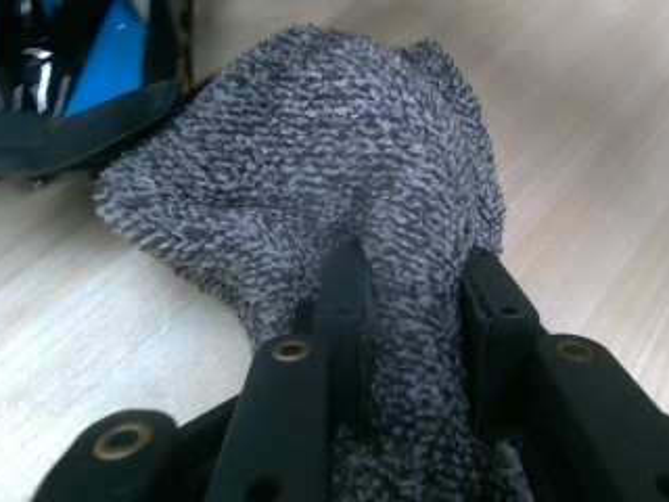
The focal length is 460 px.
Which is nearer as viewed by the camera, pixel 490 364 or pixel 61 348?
pixel 490 364

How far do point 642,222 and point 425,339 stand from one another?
11.9cm

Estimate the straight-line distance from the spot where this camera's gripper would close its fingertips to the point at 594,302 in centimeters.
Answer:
7.0

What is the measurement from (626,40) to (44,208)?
213 millimetres

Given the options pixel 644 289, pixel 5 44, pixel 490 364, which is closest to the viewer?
pixel 490 364

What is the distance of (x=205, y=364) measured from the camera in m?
0.112

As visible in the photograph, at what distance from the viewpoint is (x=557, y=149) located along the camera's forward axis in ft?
0.499

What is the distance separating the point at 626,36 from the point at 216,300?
18.9cm

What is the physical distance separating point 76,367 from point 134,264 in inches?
1.04

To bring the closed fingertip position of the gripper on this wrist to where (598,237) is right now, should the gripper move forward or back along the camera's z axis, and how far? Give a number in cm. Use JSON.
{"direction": "forward", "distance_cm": 3.2}

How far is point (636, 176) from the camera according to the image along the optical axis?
156 mm

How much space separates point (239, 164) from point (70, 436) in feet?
0.232

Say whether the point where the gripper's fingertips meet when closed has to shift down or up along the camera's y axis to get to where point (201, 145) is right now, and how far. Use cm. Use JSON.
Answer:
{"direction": "up", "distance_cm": 2.8}

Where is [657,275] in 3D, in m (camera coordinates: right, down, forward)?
(0.109, 0.008, 0.145)

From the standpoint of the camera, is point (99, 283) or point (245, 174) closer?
point (245, 174)

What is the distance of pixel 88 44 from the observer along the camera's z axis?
0.101 metres

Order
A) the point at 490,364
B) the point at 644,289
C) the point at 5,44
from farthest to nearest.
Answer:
the point at 644,289 > the point at 5,44 > the point at 490,364

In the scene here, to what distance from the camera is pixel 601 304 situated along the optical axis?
0.450ft

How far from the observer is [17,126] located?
0.292 ft

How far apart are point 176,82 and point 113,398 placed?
0.071m

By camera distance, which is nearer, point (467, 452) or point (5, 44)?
point (467, 452)

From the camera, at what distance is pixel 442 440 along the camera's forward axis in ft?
0.243

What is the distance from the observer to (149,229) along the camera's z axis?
0.279 feet

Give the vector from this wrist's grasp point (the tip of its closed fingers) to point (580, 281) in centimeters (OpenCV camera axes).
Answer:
(6.1, 0.2, 2.6)

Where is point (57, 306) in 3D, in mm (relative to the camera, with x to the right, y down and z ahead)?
(-64, 13, 109)

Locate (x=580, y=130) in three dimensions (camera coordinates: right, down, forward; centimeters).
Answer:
(8.8, -4.3, 15.7)

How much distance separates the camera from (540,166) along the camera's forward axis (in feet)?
0.487
